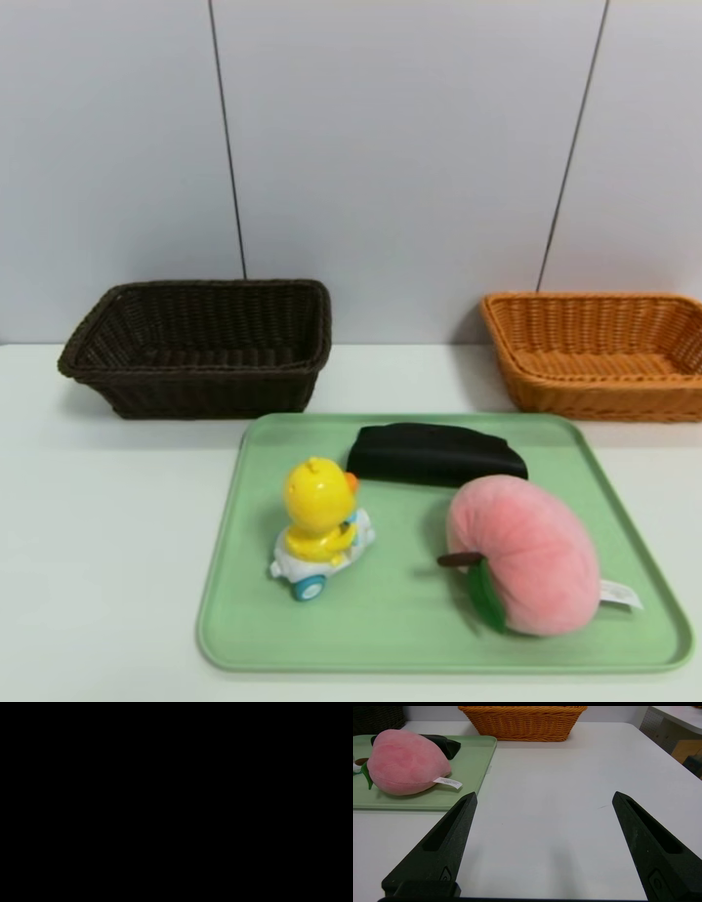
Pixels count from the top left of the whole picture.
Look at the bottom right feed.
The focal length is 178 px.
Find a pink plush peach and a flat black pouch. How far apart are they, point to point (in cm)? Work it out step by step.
Pink plush peach: at (405, 761), depth ≈ 24.3 cm
Flat black pouch: at (446, 745), depth ≈ 35.6 cm
Gap in the image plane ≈ 6.1 cm
Depth gap = 35.6 − 24.3 = 11.3 cm
Distance = √(gap in the image plane² + depth gap²) = √(6.1² + 11.3²) = 12.8 cm
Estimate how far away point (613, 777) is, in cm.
32.4
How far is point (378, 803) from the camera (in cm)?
27.0
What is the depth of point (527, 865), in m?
0.20
